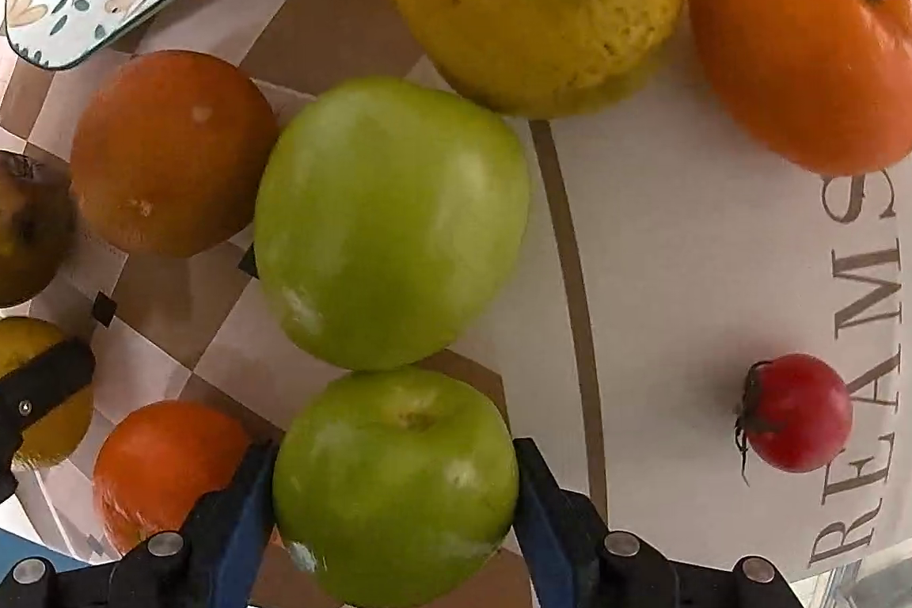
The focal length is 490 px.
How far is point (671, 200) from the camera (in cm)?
10.3
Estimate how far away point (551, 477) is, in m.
0.093
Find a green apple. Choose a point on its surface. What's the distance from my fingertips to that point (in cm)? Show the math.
Where the fingertips would meet: at (395, 457), depth ~ 12.9 cm
Green apple: at (393, 191), depth ~ 7.3 cm
Forward = object depth - fingertip depth = 7.3 - 12.9 = -5.6 cm
Right of the fingertips ~ -0.1 cm
Down from the fingertips ~ -5.7 cm
Total distance = sqrt(forward**2 + right**2 + down**2) = sqrt((-5.6)**2 + (-0.1)**2 + (-5.7)**2) = 8.0 cm
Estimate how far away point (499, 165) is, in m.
0.077
